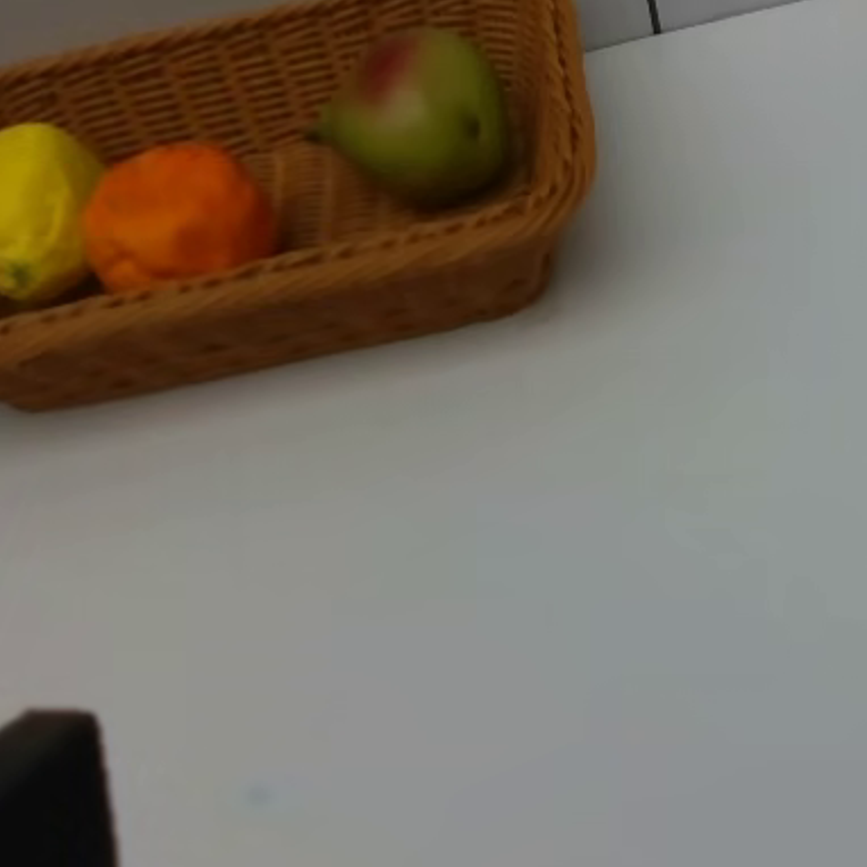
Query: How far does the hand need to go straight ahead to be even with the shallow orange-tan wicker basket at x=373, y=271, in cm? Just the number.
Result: 37.9
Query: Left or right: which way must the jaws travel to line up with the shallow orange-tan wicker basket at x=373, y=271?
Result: left
